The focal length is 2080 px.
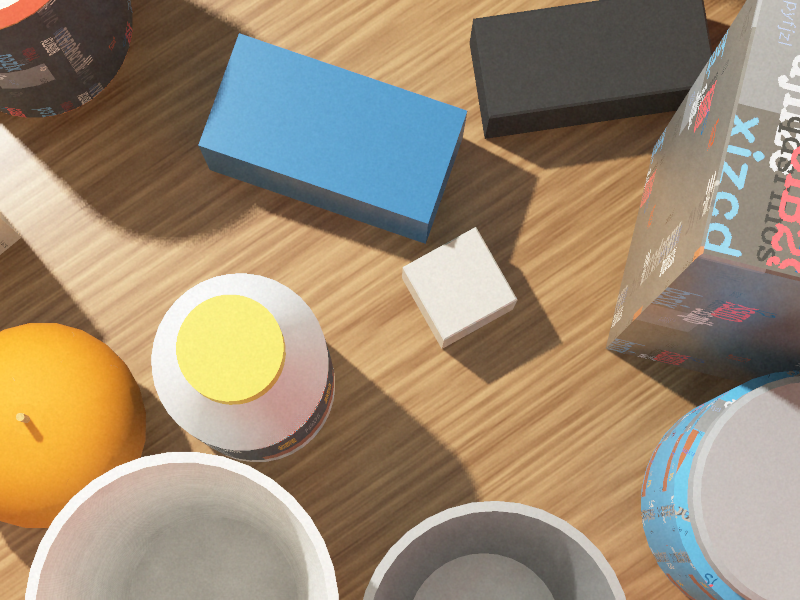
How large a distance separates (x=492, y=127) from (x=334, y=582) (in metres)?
0.181

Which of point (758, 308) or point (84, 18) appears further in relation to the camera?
point (84, 18)

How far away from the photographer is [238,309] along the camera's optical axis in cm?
57.9

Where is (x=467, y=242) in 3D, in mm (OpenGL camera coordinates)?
(22, 19, -678)

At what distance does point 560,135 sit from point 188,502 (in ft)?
0.589

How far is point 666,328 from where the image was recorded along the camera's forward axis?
2.027 feet

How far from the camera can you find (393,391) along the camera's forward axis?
0.699m

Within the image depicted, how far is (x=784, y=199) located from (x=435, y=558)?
223mm

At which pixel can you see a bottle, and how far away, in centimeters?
(244, 367), 57.7 centimeters

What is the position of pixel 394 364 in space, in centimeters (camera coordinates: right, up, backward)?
(-0.2, -2.2, -70.0)

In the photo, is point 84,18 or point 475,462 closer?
point 84,18

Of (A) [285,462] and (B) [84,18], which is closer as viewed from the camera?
(B) [84,18]

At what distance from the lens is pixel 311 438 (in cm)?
69.2

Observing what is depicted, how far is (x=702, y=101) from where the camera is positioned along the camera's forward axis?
574 mm

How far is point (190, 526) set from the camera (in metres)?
0.689

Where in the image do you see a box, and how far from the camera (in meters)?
[586,62], 0.679 meters

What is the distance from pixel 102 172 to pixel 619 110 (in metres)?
0.177

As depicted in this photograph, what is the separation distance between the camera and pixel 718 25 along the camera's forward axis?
71.5cm

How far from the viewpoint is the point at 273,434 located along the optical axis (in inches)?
23.99
